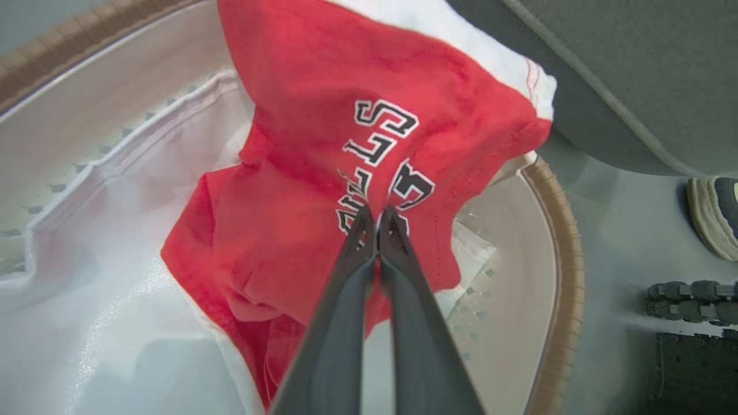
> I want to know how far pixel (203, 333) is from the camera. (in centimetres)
17.1 cm
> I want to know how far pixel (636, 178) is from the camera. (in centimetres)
42.3 cm
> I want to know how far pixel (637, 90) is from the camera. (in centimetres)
22.3 cm
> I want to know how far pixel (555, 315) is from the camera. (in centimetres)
13.7 cm
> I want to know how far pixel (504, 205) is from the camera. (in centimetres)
16.8 cm
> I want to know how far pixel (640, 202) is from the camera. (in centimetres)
41.2 cm
